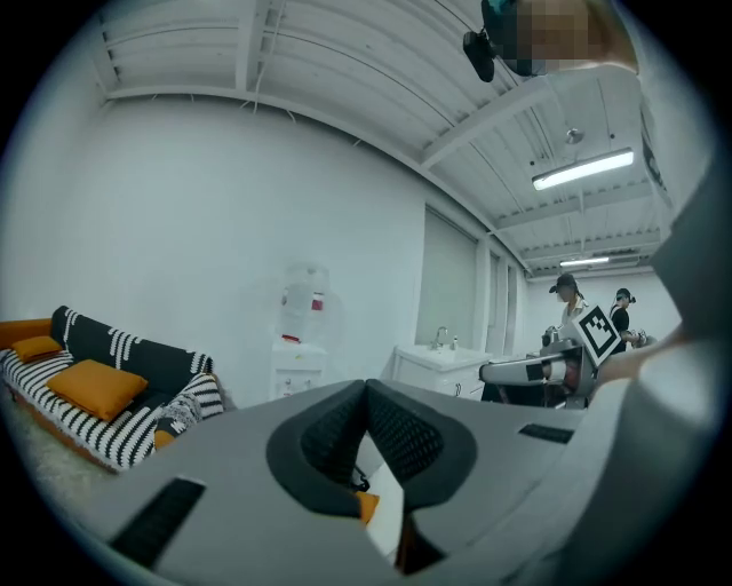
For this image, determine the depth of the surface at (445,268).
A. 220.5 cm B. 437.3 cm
A
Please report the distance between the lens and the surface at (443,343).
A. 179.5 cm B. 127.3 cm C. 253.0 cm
A
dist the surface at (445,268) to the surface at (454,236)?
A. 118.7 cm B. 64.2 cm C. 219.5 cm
B
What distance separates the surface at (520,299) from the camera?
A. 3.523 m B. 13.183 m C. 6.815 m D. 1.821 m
A
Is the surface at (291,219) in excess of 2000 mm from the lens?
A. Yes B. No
B
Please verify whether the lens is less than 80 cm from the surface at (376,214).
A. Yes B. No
B
